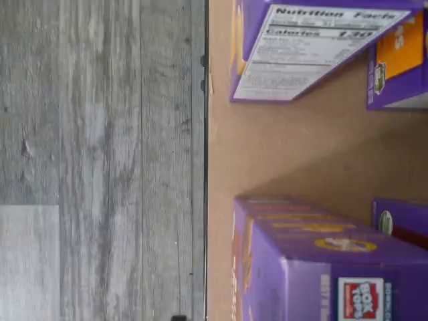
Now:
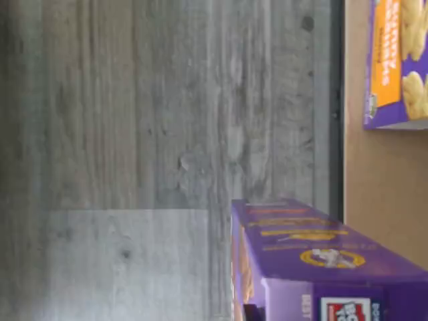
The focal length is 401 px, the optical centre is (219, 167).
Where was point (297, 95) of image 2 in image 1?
[171, 65]
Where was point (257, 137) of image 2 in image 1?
[123, 116]
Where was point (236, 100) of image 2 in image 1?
[96, 70]
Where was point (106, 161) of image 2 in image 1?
out of view
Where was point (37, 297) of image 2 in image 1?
out of view
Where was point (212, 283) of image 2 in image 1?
[64, 297]
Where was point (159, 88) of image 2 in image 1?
[0, 54]
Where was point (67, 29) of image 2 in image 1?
out of view
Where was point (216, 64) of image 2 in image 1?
[71, 25]
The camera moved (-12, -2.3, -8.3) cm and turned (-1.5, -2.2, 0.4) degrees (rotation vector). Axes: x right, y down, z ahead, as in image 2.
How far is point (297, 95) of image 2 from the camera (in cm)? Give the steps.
In image 1: (171, 65)
Lens distortion: small
Without the rotation = (171, 65) rotated by (1.5, 2.2, -0.4) degrees = (186, 54)
Parallax in x = 186 - 297 = -111 px
Pixels from centre = 186 - 219 = -33 px
Depth = (focal length * move right - pixels from centre * move ahead) / parallax = (401 * (-12) - (-33) * (-8.3)) / (-111) = (-4812 - 273.9) / (-111) = -5085.9 / (-111) = 45.8 cm
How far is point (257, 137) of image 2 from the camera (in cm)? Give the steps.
In image 1: (123, 116)
Lens distortion: small
Without the rotation = (123, 116) rotated by (1.5, 2.2, -0.4) degrees = (138, 106)
Parallax in x = 138 - 257 = -119 px
Pixels from centre = 138 - 219 = -81 px
Depth = (focal length * move right - pixels from centre * move ahead) / parallax = (401 * (-12) - (-81) * (-8.3)) / (-119) = (-4812 - 672.3) / (-119) = -5484.3 / (-119) = 46.1 cm
